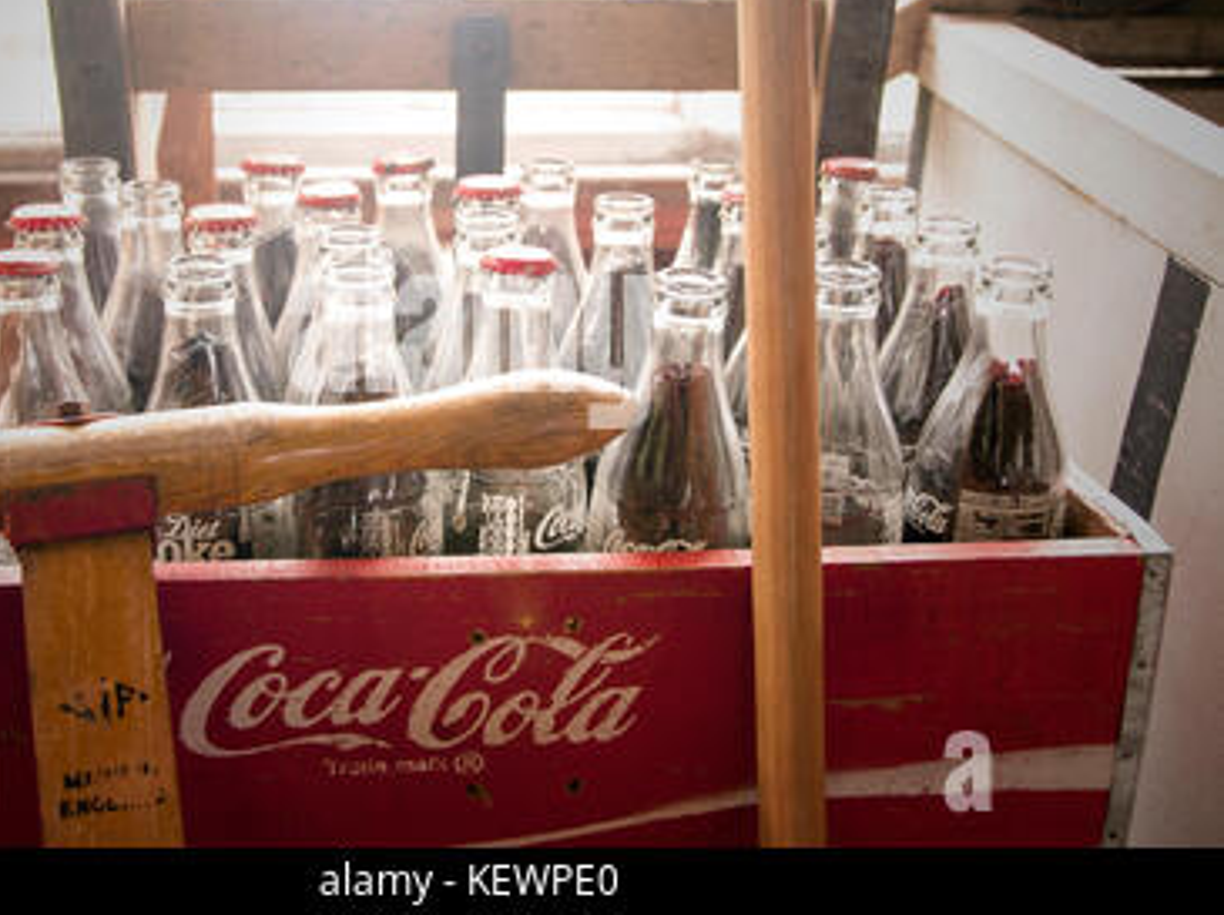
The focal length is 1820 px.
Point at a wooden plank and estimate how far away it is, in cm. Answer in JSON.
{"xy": [424, 38], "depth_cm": 90.7}
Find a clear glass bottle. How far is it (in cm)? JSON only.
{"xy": [18, 363], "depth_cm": 72.2}
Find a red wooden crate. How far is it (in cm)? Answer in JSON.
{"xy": [554, 702], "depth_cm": 66.7}
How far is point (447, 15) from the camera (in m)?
0.904
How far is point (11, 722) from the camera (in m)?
0.661
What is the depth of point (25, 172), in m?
1.208
